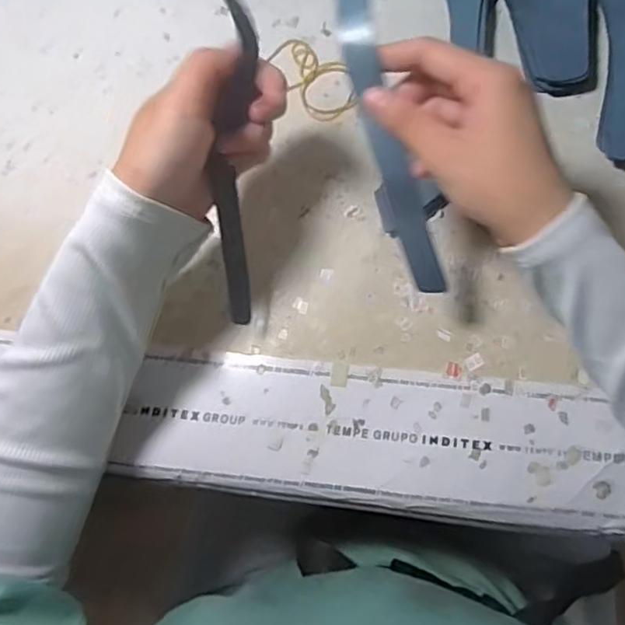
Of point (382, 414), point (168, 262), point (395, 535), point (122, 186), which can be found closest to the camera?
point (122, 186)

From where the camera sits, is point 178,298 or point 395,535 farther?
point 395,535

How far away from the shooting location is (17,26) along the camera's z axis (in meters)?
0.45

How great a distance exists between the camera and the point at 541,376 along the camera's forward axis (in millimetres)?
353

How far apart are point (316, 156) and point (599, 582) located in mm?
421

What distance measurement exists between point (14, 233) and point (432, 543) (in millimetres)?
357

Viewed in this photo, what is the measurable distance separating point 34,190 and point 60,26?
130 millimetres

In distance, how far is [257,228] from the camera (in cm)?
39.1

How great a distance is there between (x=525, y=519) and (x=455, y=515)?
3.8cm

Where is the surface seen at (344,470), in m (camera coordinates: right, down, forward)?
(0.020, 0.087, 0.360)

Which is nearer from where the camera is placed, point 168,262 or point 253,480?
point 168,262

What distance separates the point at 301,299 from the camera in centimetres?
38.3

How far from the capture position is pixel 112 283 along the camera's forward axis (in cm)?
30.7

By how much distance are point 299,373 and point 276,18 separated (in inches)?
10.00

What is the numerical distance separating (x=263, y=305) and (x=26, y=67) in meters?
0.25

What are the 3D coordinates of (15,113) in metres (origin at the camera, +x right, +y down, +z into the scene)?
(-0.206, -0.142, 0.438)

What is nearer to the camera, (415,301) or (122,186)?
(122,186)

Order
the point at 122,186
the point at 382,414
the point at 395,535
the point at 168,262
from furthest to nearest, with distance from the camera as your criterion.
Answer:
the point at 395,535, the point at 382,414, the point at 168,262, the point at 122,186

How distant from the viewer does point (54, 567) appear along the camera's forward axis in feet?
1.18

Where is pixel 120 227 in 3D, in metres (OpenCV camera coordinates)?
(-0.088, -0.041, 0.293)

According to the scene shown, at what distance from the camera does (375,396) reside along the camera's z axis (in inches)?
14.37

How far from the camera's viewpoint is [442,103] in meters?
0.30

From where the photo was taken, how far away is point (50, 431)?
0.33 m
